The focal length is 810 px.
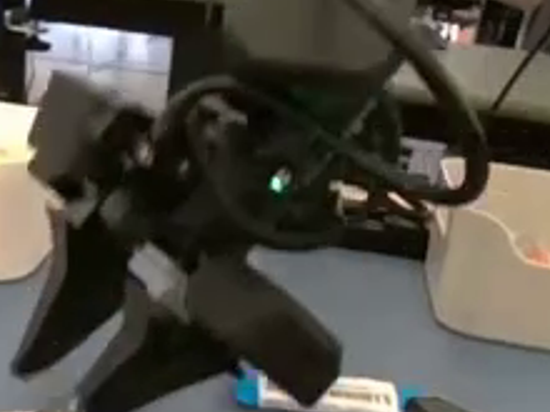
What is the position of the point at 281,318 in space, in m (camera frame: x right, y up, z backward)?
(0.002, -0.038, -0.268)

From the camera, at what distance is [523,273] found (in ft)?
1.617

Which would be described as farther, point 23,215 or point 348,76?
point 23,215

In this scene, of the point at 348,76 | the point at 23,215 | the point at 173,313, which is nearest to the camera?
the point at 348,76

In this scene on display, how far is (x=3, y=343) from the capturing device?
0.414m

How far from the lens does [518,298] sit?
499 mm

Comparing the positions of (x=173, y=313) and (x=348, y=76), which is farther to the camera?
(x=173, y=313)

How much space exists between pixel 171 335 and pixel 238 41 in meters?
0.114

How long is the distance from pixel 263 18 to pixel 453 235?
28.1 centimetres

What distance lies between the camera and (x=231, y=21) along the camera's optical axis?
268 millimetres

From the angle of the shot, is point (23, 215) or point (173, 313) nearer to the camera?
point (173, 313)

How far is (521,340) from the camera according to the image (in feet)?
1.674

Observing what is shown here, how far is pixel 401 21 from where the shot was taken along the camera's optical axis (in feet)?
0.852

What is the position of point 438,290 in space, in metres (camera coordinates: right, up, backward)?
(0.103, -0.056, -0.531)

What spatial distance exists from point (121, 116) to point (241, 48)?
2.01 inches

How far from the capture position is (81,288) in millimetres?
353

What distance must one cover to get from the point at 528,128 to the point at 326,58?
2.547 ft

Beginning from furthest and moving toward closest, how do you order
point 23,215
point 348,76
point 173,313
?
point 23,215
point 173,313
point 348,76

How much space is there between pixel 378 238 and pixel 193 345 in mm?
344

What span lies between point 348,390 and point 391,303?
0.146 m

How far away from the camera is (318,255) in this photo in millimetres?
610

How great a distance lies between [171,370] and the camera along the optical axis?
317mm

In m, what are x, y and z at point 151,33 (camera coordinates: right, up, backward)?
(-0.157, 0.212, -1.030)
